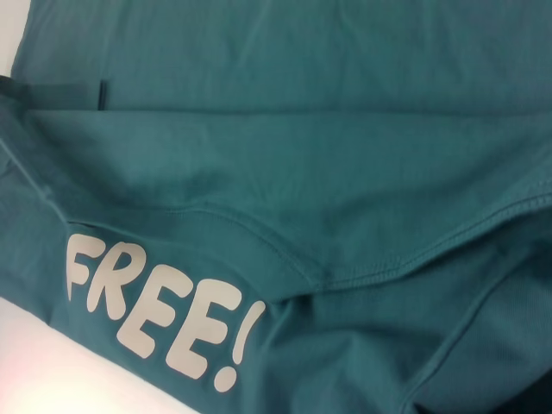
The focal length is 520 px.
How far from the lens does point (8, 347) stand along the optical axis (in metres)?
0.398

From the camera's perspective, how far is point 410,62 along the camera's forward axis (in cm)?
25.8

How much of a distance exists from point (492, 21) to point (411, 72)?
0.134 feet

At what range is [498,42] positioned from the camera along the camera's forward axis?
23.7 cm

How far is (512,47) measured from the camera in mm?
233

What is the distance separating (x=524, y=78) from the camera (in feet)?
0.748

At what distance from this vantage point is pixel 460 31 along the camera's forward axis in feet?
0.817

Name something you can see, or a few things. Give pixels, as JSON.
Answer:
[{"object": "shirt", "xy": [302, 129]}]

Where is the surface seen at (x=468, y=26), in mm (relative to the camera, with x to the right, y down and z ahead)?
(88, -85, 247)

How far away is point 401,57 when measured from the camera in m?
0.261

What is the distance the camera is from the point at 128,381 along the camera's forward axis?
319 millimetres

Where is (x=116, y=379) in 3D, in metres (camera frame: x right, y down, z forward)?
(-0.102, 0.105, 0.325)
